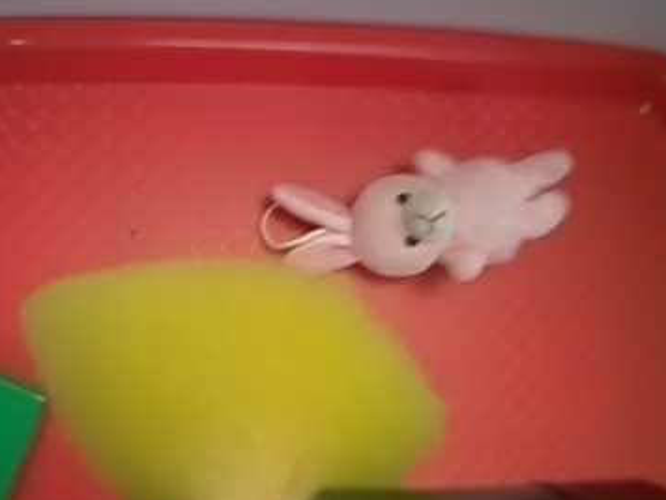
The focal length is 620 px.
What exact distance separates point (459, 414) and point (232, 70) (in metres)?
0.161

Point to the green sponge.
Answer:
(231,399)

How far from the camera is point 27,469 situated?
0.204 meters

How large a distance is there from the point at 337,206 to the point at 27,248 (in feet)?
0.378

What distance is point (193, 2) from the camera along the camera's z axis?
22.6cm

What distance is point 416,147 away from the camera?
258mm

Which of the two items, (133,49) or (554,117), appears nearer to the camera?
(133,49)

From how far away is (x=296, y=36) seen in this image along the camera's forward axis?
24.0 centimetres

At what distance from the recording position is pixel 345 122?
25.3cm

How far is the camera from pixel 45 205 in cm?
22.0

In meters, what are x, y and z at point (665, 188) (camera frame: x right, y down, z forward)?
(0.147, -0.027, 0.286)

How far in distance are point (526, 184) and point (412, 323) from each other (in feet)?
0.217

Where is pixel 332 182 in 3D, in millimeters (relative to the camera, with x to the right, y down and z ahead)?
(0, -26, 248)

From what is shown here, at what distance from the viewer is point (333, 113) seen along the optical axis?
25.3 cm

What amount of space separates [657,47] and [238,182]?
0.608 ft

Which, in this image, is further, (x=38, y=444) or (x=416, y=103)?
(x=416, y=103)

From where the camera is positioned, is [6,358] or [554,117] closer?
[6,358]

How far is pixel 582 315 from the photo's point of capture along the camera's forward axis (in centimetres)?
26.6
